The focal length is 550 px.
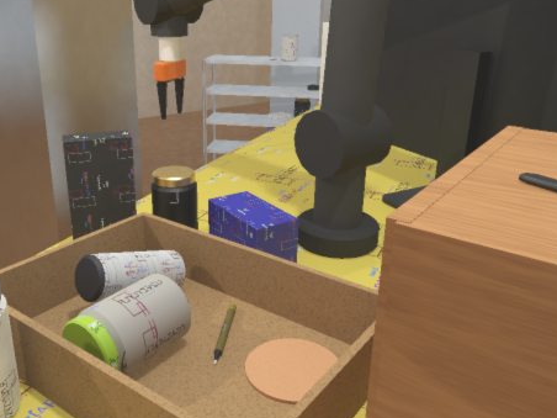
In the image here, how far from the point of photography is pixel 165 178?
0.788 meters

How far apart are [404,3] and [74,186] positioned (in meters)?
0.668

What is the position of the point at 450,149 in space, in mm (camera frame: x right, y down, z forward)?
(287, -100, 948)

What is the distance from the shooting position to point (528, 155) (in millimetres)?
413

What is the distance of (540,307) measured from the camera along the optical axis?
0.262 m

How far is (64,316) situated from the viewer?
0.644 m

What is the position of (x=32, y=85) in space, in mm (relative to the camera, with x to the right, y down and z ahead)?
(-719, -360, 1556)

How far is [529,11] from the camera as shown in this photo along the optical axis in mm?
814

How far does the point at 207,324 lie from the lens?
64.2 centimetres

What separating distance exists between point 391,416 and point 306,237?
0.506 meters

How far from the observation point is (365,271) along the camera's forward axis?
78.5 centimetres

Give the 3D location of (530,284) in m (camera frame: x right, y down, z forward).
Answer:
(0.114, 0.034, 0.261)

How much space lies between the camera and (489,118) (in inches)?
35.57

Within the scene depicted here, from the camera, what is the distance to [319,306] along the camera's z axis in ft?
2.058
